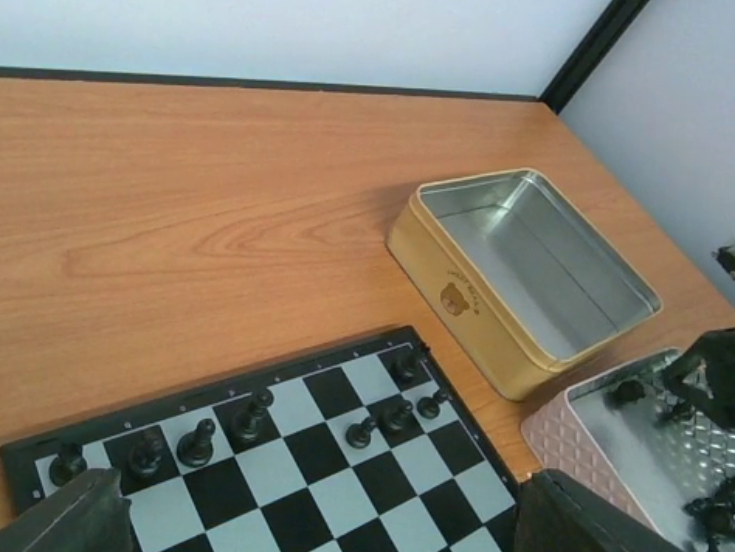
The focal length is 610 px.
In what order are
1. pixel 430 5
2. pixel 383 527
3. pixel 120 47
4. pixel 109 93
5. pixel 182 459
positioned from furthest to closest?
pixel 430 5 → pixel 120 47 → pixel 109 93 → pixel 383 527 → pixel 182 459

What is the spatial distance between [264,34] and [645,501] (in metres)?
0.53

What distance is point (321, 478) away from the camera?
1.122ft

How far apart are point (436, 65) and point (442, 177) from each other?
20.7cm

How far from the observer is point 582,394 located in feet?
1.61

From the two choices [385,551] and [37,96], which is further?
[37,96]

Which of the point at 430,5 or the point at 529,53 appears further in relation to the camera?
the point at 529,53

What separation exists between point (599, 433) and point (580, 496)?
17.60 inches

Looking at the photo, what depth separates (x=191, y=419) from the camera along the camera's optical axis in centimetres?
33.1

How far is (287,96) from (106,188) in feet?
0.80

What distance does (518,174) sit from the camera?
23.63 inches

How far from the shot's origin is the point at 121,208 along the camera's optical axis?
42.8 cm

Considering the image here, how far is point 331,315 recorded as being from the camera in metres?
0.45

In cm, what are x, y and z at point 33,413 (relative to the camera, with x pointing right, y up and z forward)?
(-18.0, -7.4, 30.9)

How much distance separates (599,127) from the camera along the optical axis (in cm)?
90.0

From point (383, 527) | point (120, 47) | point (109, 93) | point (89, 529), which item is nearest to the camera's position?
point (89, 529)

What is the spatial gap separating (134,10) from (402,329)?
361 mm

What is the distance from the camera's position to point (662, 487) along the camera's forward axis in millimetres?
479

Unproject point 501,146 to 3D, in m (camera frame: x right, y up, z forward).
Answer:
(0.158, 0.153, 0.739)

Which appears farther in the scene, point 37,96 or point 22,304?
point 37,96

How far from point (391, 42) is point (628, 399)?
0.45m

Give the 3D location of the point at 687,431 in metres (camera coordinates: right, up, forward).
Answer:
(0.270, -0.132, 0.531)

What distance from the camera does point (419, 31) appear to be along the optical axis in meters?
0.71
